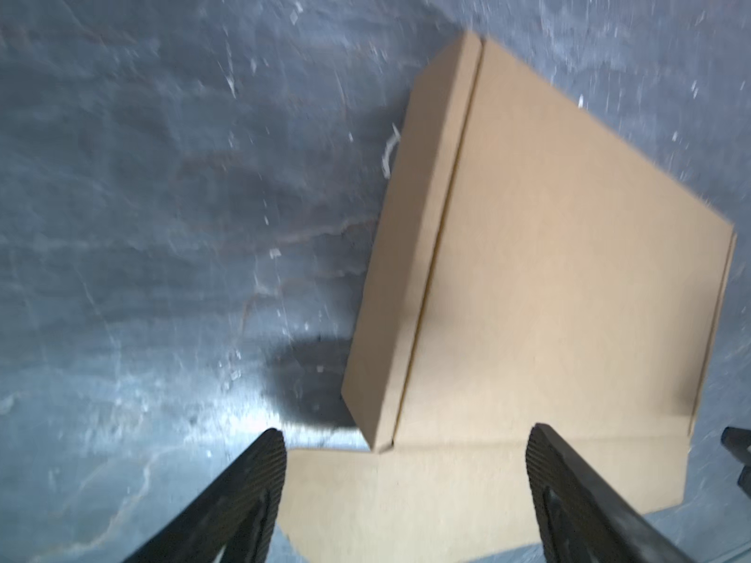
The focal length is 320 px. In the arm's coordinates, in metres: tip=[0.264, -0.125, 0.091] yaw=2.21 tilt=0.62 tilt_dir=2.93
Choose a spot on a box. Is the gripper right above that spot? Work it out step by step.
Box: at (552, 254)
Spot straight below the gripper: (335, 361)
Error right in the picture ~ 0.098 m
Error up in the picture ~ 0.052 m
Picture right, in the arm's axes = (cos(yaw), sin(yaw)) = (cos(2.21), sin(2.21)) = (-0.597, 0.803)
Picture up, in the arm's axes = (-sin(yaw), cos(yaw)) = (-0.803, -0.597)
Move = error right * picture right + error up * picture up = 0.098 * (-0.597, 0.803) + 0.052 * (-0.803, -0.597) = (-0.100, 0.048) m
Target = tip + move = (0.264, -0.125) + (-0.100, 0.048) = (0.164, -0.077) m
Distance to move = sqrt((-0.100)**2 + 0.048**2) = 0.111 m
Lined up (within 0.02 m)? 0.111 >= 0.02, so no
